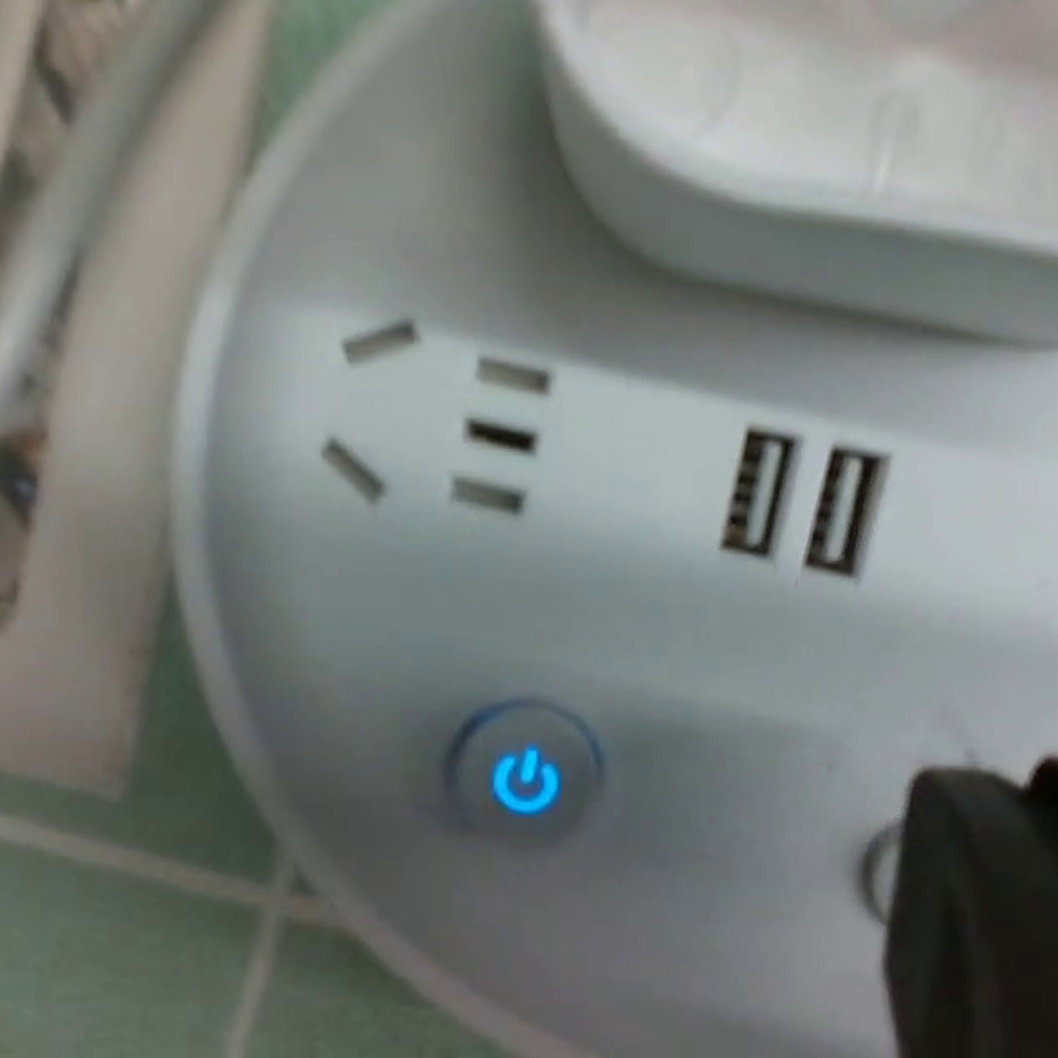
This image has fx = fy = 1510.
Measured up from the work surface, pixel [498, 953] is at 2.6 centimeters.
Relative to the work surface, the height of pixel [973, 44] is 1.8 centimeters.
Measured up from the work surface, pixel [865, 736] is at 2.7 centimeters.
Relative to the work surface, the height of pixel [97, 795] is 0.0 centimeters.
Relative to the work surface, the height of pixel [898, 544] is 2.6 centimeters.
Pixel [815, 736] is 2.7 centimeters above the work surface.
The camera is 18.1 centimeters above the work surface.
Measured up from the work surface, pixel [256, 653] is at 2.4 centimeters.
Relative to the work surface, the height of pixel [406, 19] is 2.2 centimeters.
